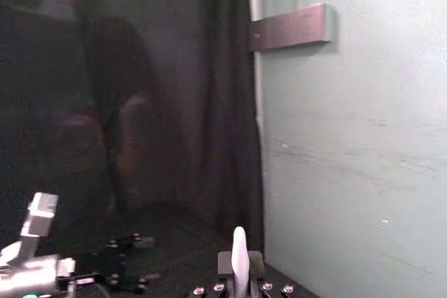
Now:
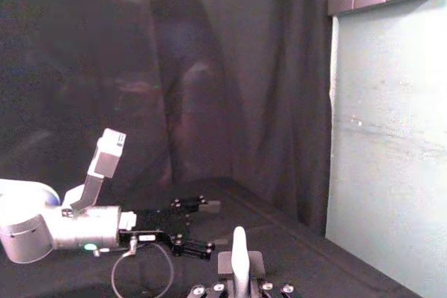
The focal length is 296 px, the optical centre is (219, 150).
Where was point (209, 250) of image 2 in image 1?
[142, 285]
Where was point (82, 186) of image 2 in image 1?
[18, 244]
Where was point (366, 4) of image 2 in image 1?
[280, 45]
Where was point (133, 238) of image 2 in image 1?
[71, 283]
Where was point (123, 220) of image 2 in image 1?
[61, 268]
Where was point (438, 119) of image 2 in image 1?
[342, 143]
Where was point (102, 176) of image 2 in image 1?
[37, 236]
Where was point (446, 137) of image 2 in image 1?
[348, 158]
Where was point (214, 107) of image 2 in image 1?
[153, 137]
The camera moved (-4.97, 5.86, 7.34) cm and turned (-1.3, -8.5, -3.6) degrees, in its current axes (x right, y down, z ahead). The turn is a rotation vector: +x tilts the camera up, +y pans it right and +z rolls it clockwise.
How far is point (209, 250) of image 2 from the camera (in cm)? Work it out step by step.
Same point in image 1: (142, 285)
Lens distortion: small
Without the rotation = (142, 285) rotated by (1.3, 8.5, 3.6) degrees = (180, 270)
Disparity in x = 180 − 209 = -29 px
Pixels from centre = 180 − 219 = -39 px
Depth = (focal length × move right − pixels from centre × move ahead) / disparity = (296 × (-4.97) − (-39) × 7.34) / (-29) = (-1471.12 − (-286.26)) / (-29) = -1184.86 / (-29) = 40.9 cm
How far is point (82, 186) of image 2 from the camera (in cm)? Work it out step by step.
Same point in image 1: (18, 244)
Lens distortion: small
Without the rotation = (18, 244) rotated by (1.3, 8.5, 3.6) degrees = (73, 219)
Disparity in y = 219 − 186 = 33 px
Pixels from centre = 219 − 150 = 69 px
Depth = (focal length × move down − pixels from centre × move ahead) / disparity = (296 × 5.86 − 69 × 7.34) / 33 = (1734.56 − 506.46) / 33 = 1228.1 / 33 = 37.2 cm
